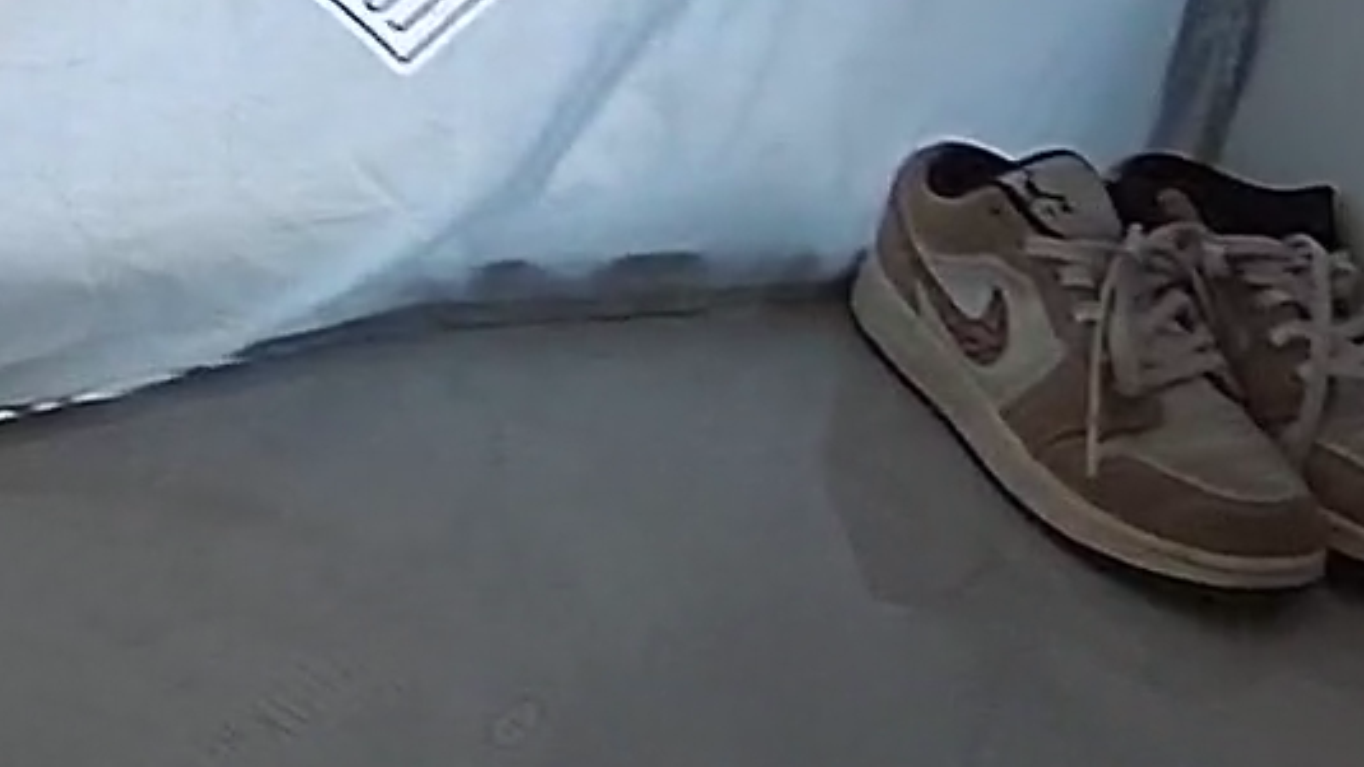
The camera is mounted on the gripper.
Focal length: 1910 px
(1) Moving the tan sneaker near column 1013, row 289 away from the photo's centre by pushing: which side is the pusher on, right or left?
Solution: Left.
(2) Would rotating the camera to the right push the tan sneaker further from the centre of view?
Solution: No.
